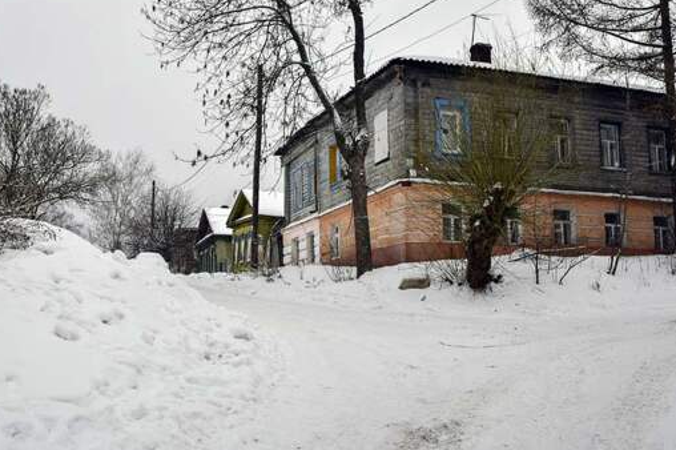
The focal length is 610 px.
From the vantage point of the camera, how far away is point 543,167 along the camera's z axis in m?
13.0

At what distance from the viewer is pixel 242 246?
3826cm

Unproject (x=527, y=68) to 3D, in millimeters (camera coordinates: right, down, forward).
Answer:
(4150, -3429, 13418)

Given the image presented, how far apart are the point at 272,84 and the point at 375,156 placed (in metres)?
6.60

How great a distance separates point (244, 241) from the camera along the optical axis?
38.1 metres

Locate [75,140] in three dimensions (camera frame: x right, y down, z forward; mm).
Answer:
(-10926, -3513, 24663)

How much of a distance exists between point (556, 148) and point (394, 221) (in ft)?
20.0

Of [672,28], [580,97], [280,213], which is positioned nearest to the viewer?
[672,28]

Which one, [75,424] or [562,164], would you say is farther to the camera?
[562,164]

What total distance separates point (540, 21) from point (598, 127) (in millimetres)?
5587

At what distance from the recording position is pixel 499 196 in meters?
11.9

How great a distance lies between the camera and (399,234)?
18.5m

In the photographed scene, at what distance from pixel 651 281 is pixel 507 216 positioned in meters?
4.42

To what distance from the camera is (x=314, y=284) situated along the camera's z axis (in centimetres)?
1500

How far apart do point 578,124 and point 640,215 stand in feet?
13.3

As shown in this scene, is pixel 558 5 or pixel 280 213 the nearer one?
pixel 558 5

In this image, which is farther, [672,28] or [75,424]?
[672,28]

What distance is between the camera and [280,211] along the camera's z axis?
3634 centimetres

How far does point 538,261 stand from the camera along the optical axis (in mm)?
13420

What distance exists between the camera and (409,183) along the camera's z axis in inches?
727

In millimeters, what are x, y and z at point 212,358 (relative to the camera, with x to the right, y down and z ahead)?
(-1309, 1392, 6278)

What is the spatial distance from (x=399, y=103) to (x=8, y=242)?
1439cm

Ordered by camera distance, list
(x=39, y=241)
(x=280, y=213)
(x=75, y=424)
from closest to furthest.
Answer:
(x=75, y=424)
(x=39, y=241)
(x=280, y=213)
